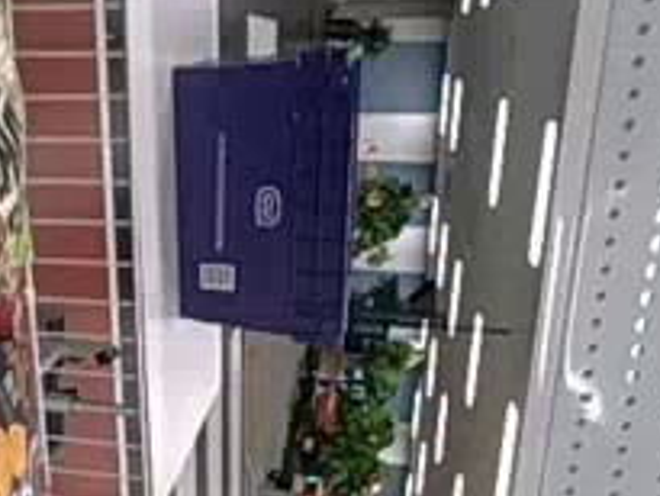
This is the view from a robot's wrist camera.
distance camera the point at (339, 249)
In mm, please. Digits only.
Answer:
1291
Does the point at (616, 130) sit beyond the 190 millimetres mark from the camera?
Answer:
Yes
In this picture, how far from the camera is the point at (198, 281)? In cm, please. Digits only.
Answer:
135.0
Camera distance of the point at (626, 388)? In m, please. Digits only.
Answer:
0.441
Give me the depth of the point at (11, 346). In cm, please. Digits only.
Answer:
39.3
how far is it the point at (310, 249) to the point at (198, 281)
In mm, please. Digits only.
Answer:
236
